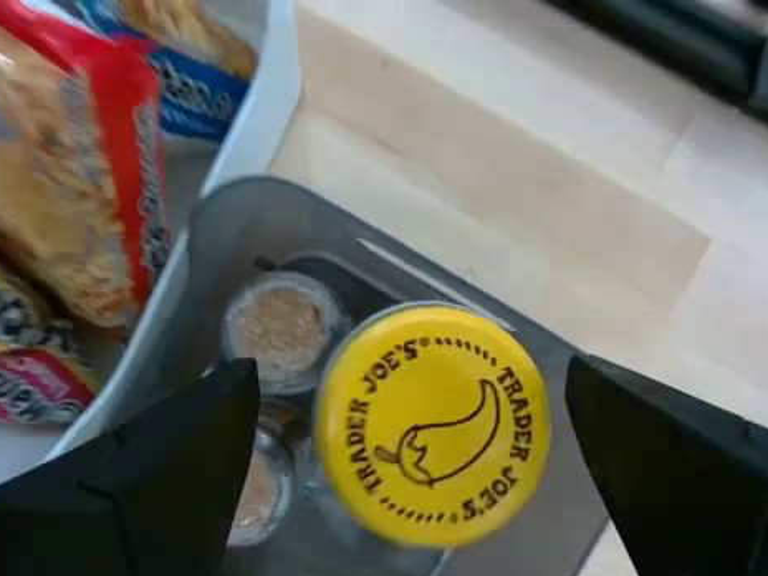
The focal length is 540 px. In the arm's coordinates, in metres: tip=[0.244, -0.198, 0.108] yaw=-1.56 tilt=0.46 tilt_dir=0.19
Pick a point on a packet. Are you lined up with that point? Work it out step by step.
Packet: pixel (4, 106)
Spot straight below the gripper: (425, 386)
Error right in the picture ≈ -0.094 m
Error up in the picture ≈ 0.061 m
Picture right, in the arm's axes = (cos(yaw), sin(yaw)) = (cos(-1.56), sin(-1.56)) = (0.011, -1.000)
Picture up, in the arm's axes = (-sin(yaw), cos(yaw)) = (1.000, 0.011)
Move = error right * picture right + error up * picture up = -0.094 * (0.011, -1.000) + 0.061 * (1.000, 0.011) = (0.060, 0.095) m
New position = tip + move = (0.244, -0.198) + (0.060, 0.095) = (0.304, -0.103) m
Distance to move = sqrt(0.060^2 + 0.095^2) = 0.112 m
Lined up (within 0.02 m)? 0.112 >= 0.02, so no
